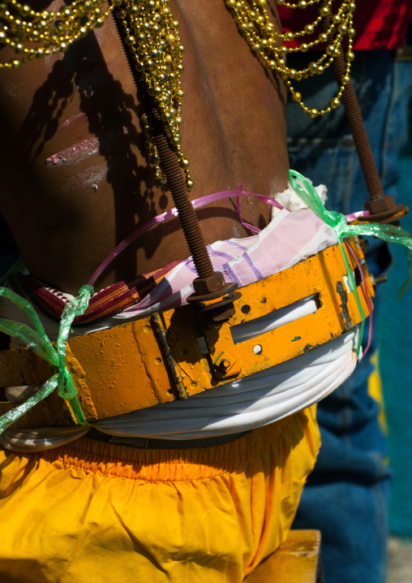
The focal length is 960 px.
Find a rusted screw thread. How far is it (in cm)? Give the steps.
Pixel: (357, 124)
Edge pixels: (324, 4), (378, 197)
Size in pixels = sqrt((378 - 324)**2 + (197 - 4)**2) = 200 px
Real size ~ 21.5 cm
Depth = focal length * real size / size in pixels = 960 * 21.5 / 200 = 103.2 cm
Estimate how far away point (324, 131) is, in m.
1.372
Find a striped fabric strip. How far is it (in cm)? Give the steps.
Pixel: (97, 300)
Edge pixels: (16, 292), (178, 261)
Size in pixels = sqrt((178 - 16)**2 + (292 - 261)**2) = 165 px
Real size ~ 15.5 cm
Depth = focal length * real size / size in pixels = 960 * 15.5 / 165 = 90.2 cm
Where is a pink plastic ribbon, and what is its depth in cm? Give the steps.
Pixel: (175, 214)
Edge pixels: (87, 282), (269, 196)
Size in pixels = sqrt((269 - 87)**2 + (282 - 196)**2) = 201 px
Real size ~ 19.2 cm
Depth = focal length * real size / size in pixels = 960 * 19.2 / 201 = 91.7 cm
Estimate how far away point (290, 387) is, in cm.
93.9
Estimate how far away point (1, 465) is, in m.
0.957
